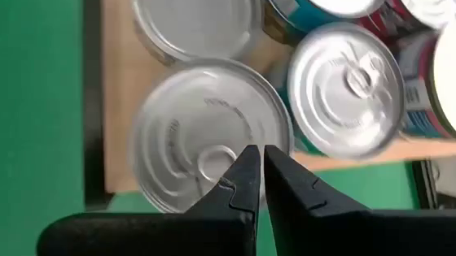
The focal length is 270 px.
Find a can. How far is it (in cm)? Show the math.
Position in the image: (212, 111)
Edge pixels: (132, 164), (271, 87)
Apparent size = sqrt((271 - 132)^2 + (164 - 87)^2) = 159 px
Actual size ≈ 8.6 cm
Distance from the camera = focal length * actual size / apparent size = 270 * 8.6 / 159 = 14.6 cm
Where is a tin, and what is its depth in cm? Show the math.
Position in the image: (451, 69)
Edge pixels: (450, 23), (450, 137)
Apparent size = 137 - 23 = 114 px
Actual size ≈ 7.6 cm
Distance from the camera = focal length * actual size / apparent size = 270 * 7.6 / 114 = 18.0 cm
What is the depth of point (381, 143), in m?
0.17
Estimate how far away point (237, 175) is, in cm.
7.7
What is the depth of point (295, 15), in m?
0.17
